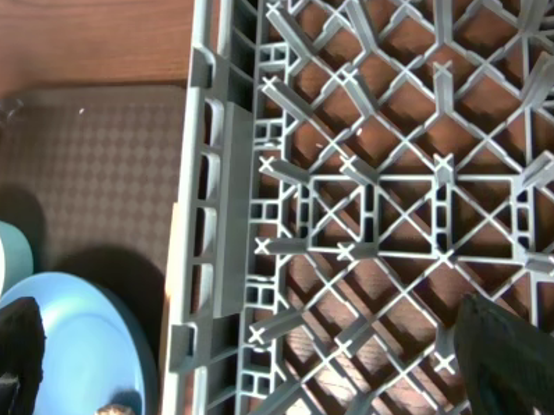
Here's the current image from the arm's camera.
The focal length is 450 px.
- How far laterally do the gripper fingers have to travel to be aligned with the plate at (98, 365)? (in cm) A rough figure will do. Write numbers in words.
- left by fifteen centimetres
- How much approach distance remains between the fingertips and the plate at (98, 365)? (in cm) A rough figure will do. Write numbers in words.
- twenty-three centimetres
- Give the up/down error between the gripper's forward axis and the plate at (98, 365), measured in the wrist camera view. (in cm) A rough figure will do. Write numbers in words.
- down by twenty-seven centimetres
